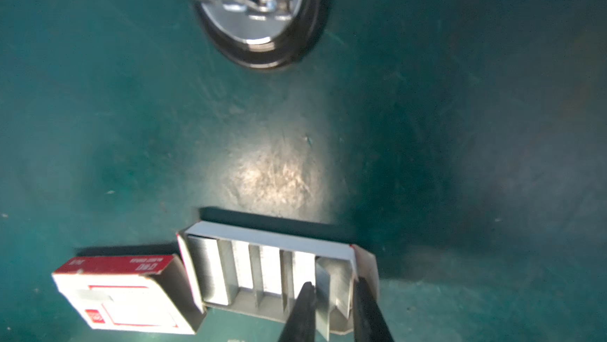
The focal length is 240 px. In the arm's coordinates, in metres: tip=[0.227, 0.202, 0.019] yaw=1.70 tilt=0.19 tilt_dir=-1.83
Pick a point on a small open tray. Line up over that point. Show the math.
Small open tray: pixel (268, 235)
Going straight down, the gripper lands at: (327, 292)
Error right in the image ≈ -0.026 m
Error up in the image ≈ 0.017 m
Image right, in the arm's axes = (cos(yaw), sin(yaw)) = (cos(1.70), sin(1.70)) = (-0.129, 0.992)
Image up, in the arm's axes = (-sin(yaw), cos(yaw)) = (-0.992, -0.129)
Move = error right * image right + error up * image up = -0.026 * (-0.129, 0.992) + 0.017 * (-0.992, -0.129) = (-0.014, -0.028) m
Goal = tip + move = (0.227, 0.202) + (-0.014, -0.028) = (0.213, 0.174) m
Length of the move = sqrt((-0.014)^2 + (-0.028)^2) = 0.031 m
Lined up before moving (within 0.02 m)? 0.031 >= 0.02, so no
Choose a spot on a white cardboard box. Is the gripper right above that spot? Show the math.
White cardboard box: pixel (130, 303)
Going straight down, the gripper lands at: (327, 292)
Error right in the image ≈ -0.097 m
Error up in the image ≈ -0.023 m
Image right, in the arm's axes = (cos(yaw), sin(yaw)) = (cos(1.70), sin(1.70)) = (-0.129, 0.992)
Image up, in the arm's axes = (-sin(yaw), cos(yaw)) = (-0.992, -0.129)
Move = error right * image right + error up * image up = -0.097 * (-0.129, 0.992) + (-0.023) * (-0.992, -0.129) = (0.035, -0.093) m
Goal = tip + move = (0.227, 0.202) + (0.035, -0.093) = (0.262, 0.109) m
Length of the move = sqrt(0.035^2 + (-0.093)^2) = 0.099 m
Lined up (within 0.02 m)? 0.099 >= 0.02, so no
